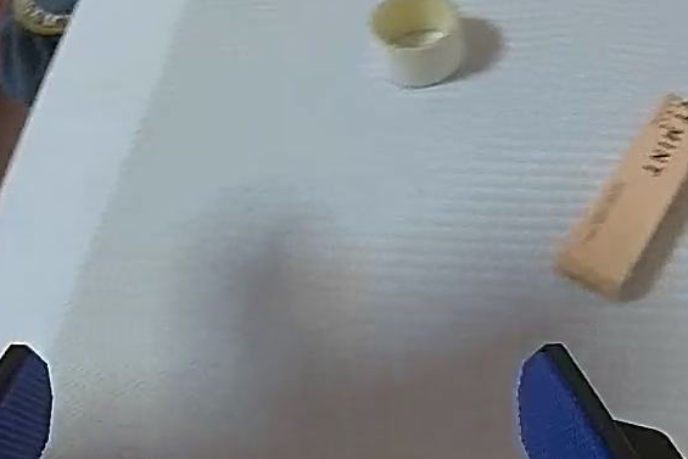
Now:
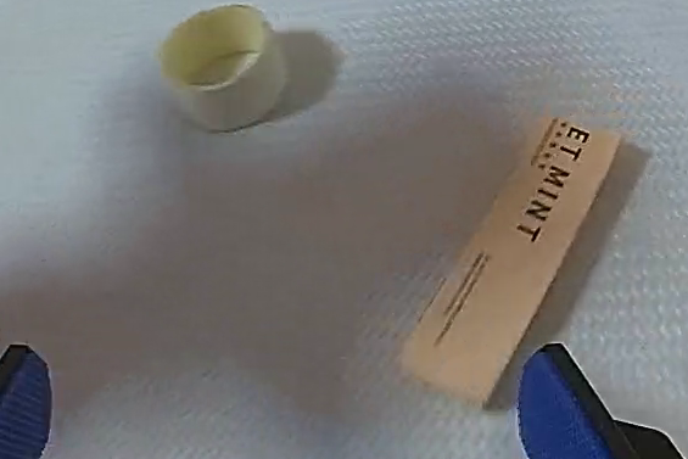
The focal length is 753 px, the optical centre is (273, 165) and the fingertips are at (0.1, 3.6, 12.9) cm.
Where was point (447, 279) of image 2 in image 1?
[593, 198]
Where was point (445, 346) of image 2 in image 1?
[590, 247]
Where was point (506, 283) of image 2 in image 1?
[635, 205]
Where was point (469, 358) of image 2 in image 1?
[607, 259]
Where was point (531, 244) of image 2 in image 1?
[654, 179]
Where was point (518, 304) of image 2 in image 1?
[643, 223]
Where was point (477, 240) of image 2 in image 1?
[615, 173]
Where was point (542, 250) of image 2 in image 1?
[662, 184]
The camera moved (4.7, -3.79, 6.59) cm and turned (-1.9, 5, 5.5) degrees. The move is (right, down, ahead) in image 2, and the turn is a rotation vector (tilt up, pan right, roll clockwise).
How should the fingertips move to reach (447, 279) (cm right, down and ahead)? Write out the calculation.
In image 1: (593, 198)
Lens distortion: large, but it has little effect on this depth
Without the rotation = (593, 198) rotated by (1.9, -5, -5.5) degrees = (518, 146)
Disparity in y = 146 - 279 = -133 px
Pixels from centre = 146 - 165 = -19 px
Depth = (focal length * move down - pixels from centre * move ahead) / disparity = (753 * (-3.79) - (-19) * 6.59) / (-133) = (-2853.87 - (-125.21)) / (-133) = -2728.66 / (-133) = 20.5 cm
Right of the camera ~ 4.9 cm
Down from the camera ~ 3.2 cm
From the fingertips = (right, down, depth) - fingertips = (4.9, 3.2, 20.5) - (0.1, 3.6, 12.9) = (4.8, -0.4, 7.6) cm
Between the fingers? no
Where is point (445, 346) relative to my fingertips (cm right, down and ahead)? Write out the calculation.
In image 1: (590, 247)
Lens distortion: large, but it has little effect on this depth
Without the rotation = (590, 247) rotated by (1.9, -5, -5.5) degrees = (520, 193)
Disparity in y = 193 - 346 = -153 px
Pixels from centre = 193 - 165 = 28 px
Depth = (focal length * move down - pixels from centre * move ahead) / disparity = (753 * (-3.79) - 28 * 6.59) / (-153) = (-2853.87 - 184.52) / (-153) = -3038.39 / (-153) = 19.9 cm
Right of the camera ~ 4.7 cm
Down from the camera ~ 5.0 cm
From the fingertips = (right, down, depth) - fingertips = (4.7, 5.0, 19.9) - (0.1, 3.6, 12.9) = (4.6, 1.4, 7.0) cm
Between the fingers? no
